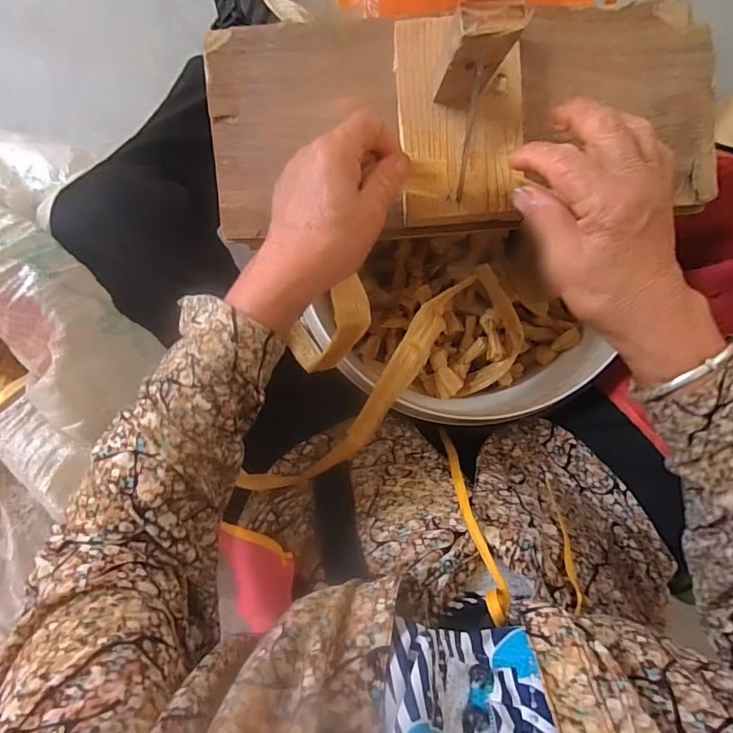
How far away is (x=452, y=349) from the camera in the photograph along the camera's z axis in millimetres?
504

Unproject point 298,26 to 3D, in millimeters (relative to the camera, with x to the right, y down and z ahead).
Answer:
(-52, -262, 374)

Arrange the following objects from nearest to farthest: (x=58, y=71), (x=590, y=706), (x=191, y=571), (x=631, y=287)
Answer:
(x=590, y=706) → (x=631, y=287) → (x=191, y=571) → (x=58, y=71)

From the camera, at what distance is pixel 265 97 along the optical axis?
37.5 centimetres

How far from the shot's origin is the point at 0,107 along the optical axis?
702 mm

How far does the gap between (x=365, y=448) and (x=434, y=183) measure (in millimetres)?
222

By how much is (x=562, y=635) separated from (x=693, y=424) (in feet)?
0.47

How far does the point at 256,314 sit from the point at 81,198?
0.816 ft

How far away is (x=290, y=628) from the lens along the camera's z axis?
0.814 ft

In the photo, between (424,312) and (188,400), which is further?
(424,312)

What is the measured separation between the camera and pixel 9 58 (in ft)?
2.30

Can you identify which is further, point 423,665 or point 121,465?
point 121,465

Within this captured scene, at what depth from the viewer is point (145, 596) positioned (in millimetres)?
247

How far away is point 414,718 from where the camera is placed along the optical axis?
0.20m

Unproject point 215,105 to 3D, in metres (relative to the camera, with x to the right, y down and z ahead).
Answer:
(-0.116, -0.201, 0.373)

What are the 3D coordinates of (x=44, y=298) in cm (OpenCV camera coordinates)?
(-22.3, -4.7, 33.3)

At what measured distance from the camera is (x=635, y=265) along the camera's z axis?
10.43 inches

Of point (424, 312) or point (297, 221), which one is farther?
point (424, 312)

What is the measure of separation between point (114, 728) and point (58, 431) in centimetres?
25.8

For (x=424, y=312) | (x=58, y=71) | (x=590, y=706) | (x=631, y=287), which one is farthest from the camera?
(x=58, y=71)

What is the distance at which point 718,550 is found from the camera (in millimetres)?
287

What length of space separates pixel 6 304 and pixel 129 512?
0.18 m

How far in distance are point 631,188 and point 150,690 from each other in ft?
1.12
